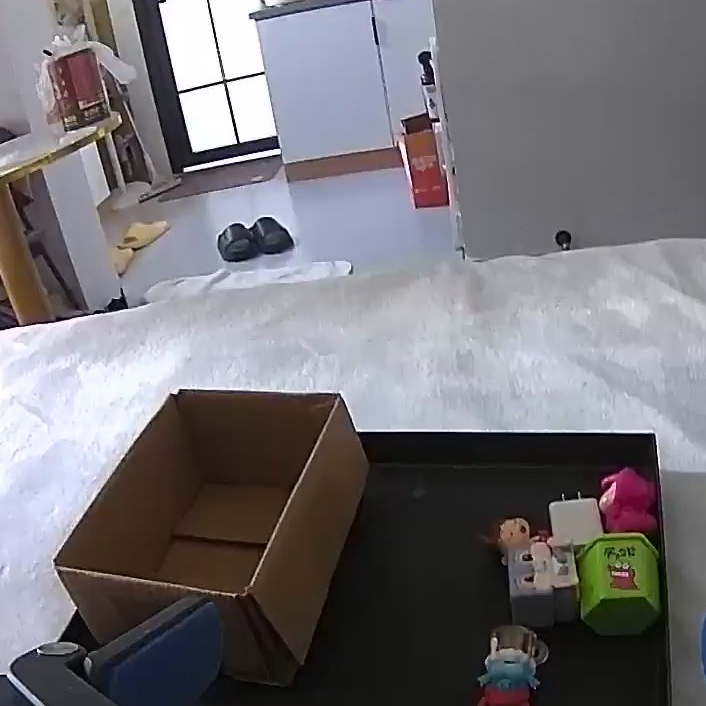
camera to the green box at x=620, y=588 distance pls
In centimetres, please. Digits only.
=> 44.0
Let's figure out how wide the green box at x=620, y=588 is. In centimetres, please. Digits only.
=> 4.9
